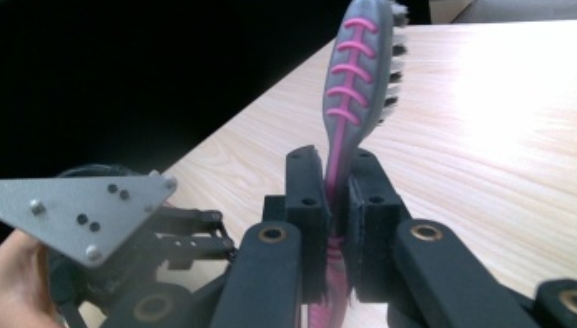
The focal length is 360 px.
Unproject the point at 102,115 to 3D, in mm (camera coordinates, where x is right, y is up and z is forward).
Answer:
(-576, 150, 1121)

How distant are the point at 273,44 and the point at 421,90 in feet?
3.456

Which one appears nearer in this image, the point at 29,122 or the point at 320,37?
the point at 29,122

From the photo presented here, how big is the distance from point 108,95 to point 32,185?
41.30 inches

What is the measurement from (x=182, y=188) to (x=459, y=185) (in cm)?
36.0

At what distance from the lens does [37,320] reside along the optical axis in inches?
7.91

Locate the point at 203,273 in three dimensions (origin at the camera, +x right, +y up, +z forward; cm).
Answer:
(-8.2, -10.6, 35.5)

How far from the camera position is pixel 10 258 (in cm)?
21.0

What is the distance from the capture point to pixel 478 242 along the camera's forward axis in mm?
246

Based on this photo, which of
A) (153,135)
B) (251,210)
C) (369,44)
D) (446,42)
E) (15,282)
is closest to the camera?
(369,44)

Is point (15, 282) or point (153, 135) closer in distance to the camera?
point (15, 282)

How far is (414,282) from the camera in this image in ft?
0.206

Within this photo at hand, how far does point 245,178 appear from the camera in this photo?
0.448 meters

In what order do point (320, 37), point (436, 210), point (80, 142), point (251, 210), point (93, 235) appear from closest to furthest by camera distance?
point (93, 235)
point (436, 210)
point (251, 210)
point (80, 142)
point (320, 37)

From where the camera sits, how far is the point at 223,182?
466 mm

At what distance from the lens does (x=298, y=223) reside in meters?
0.079

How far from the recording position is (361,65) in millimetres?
78

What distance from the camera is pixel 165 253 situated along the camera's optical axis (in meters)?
0.237

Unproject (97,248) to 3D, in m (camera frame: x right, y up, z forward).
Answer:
(-0.098, -0.043, 0.187)

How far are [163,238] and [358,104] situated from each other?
0.659 feet

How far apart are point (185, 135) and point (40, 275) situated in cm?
111.2

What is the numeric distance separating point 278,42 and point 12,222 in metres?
1.313

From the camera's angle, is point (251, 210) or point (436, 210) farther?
point (251, 210)
